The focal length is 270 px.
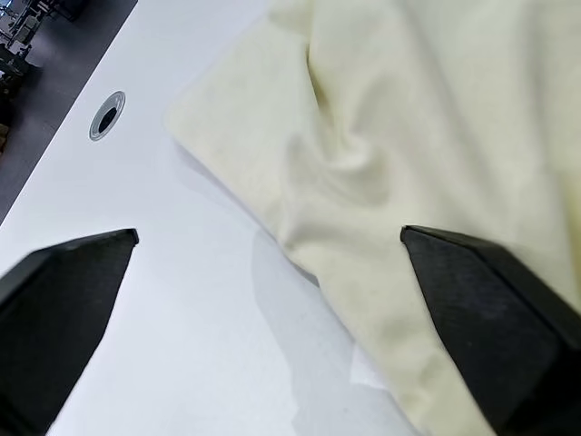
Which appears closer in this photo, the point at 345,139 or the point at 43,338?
the point at 43,338

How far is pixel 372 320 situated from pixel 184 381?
0.105 m

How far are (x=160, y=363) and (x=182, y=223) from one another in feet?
0.287

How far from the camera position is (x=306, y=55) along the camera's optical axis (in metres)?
0.170

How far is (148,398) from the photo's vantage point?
15.3 centimetres

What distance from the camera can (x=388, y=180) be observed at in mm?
116

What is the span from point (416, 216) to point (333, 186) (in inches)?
1.50

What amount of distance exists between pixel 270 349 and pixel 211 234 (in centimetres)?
8.0

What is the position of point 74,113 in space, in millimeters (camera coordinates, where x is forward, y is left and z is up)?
(419, 331, 181)

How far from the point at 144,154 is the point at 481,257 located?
0.279 meters

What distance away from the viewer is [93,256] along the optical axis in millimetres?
79

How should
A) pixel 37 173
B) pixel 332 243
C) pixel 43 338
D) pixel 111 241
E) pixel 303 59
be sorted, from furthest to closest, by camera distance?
1. pixel 37 173
2. pixel 303 59
3. pixel 332 243
4. pixel 111 241
5. pixel 43 338

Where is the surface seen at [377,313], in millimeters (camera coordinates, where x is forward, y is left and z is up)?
(104, -33, -31)

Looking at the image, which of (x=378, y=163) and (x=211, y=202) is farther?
(x=211, y=202)

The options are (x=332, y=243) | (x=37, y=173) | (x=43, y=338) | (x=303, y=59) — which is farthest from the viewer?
(x=37, y=173)

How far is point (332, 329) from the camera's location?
11.2 cm

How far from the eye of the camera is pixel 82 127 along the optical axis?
379mm

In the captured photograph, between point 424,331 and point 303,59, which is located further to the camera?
point 303,59

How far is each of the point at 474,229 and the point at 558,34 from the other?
0.287ft

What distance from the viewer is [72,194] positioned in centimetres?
32.3

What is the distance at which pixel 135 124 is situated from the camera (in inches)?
11.82

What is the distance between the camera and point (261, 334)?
0.129 metres

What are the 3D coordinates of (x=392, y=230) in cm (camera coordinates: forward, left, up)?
(11.0, -4.1, 0.1)
